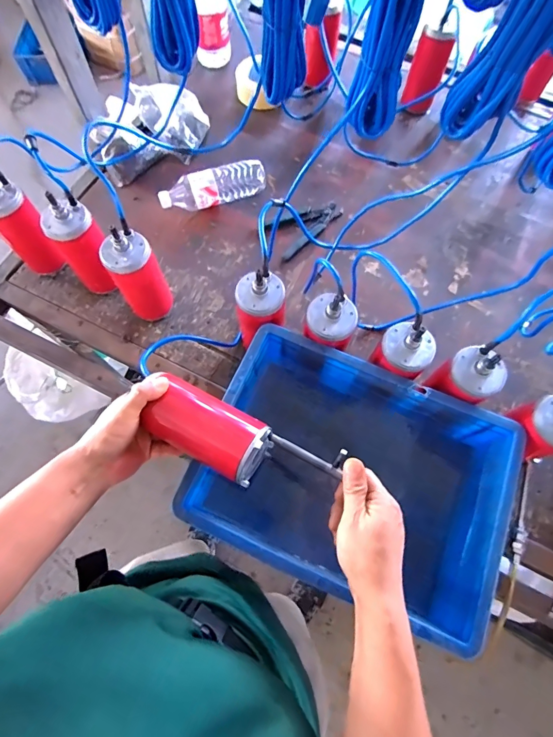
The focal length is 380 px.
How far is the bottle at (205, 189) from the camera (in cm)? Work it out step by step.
Edge pixels: (158, 200), (265, 173)
Physical size ≈ 23.4 cm
Size in pixels = sqrt((265 - 158)^2 + (200 - 173)^2) = 110 px
Depth = focal length * physical size / size in pixels = 380 * 23.4 / 110 = 80.8 cm
